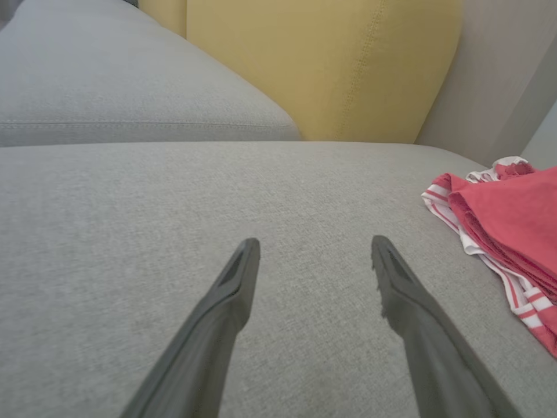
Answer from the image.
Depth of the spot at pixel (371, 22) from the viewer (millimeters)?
500
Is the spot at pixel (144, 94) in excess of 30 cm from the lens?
Yes
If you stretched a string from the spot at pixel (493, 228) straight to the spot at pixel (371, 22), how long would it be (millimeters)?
453
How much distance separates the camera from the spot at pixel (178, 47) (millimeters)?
828
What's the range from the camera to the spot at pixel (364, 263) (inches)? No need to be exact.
7
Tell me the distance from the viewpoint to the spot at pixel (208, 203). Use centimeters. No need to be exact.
22
